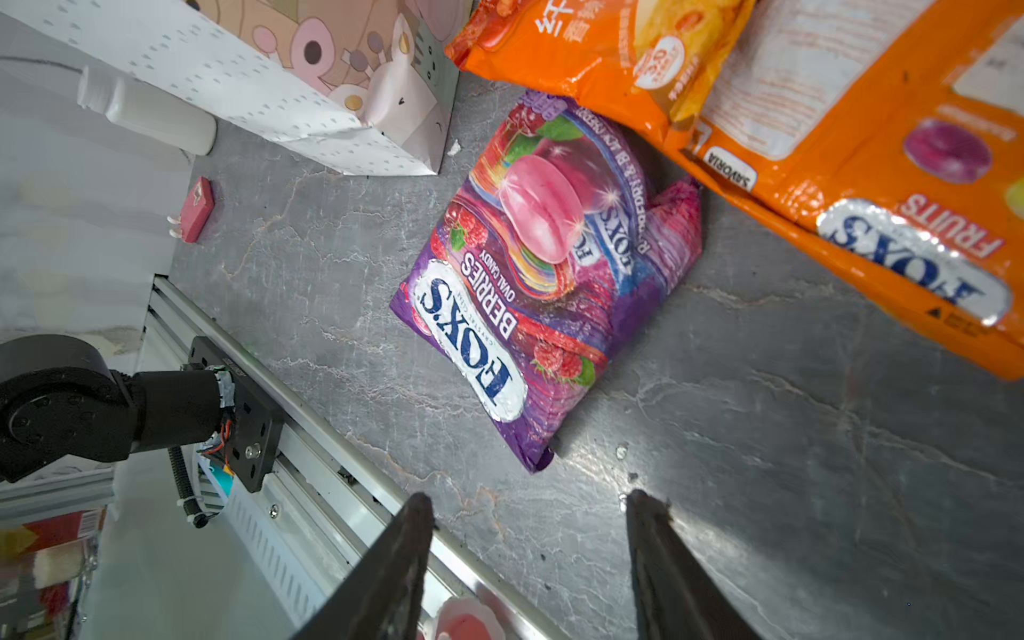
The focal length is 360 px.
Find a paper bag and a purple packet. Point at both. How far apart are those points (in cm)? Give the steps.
Paper bag: pixel (248, 89), depth ≈ 18.9 cm
Purple packet: pixel (531, 288), depth ≈ 15.6 cm
Gap across the image ≈ 17.8 cm
Depth gap = 18.9 - 15.6 = 3.3 cm
Distance = √(gap across the image² + depth gap²) = √(17.8² + 3.3²) = 18.1 cm
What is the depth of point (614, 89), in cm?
14.2
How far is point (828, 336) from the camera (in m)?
0.128
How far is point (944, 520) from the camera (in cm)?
10.9
